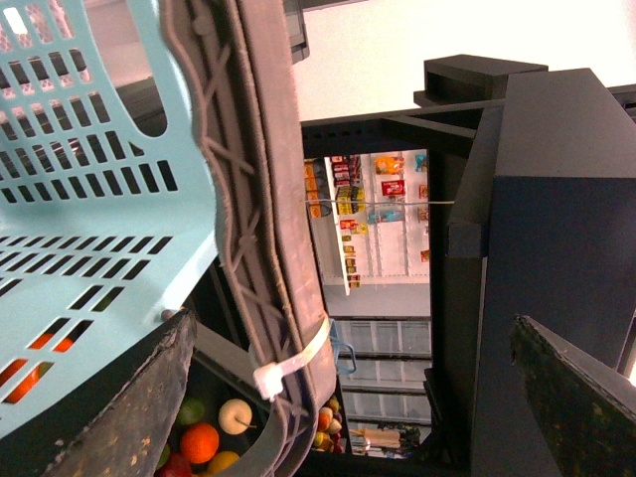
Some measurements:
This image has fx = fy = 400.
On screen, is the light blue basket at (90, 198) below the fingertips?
no
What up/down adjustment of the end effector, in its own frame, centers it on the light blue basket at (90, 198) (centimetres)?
down by 5.8 centimetres
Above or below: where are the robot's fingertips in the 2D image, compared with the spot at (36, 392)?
above
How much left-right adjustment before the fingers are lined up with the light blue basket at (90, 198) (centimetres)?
left by 19.0 centimetres
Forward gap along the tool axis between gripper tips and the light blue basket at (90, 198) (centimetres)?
21.4 centimetres
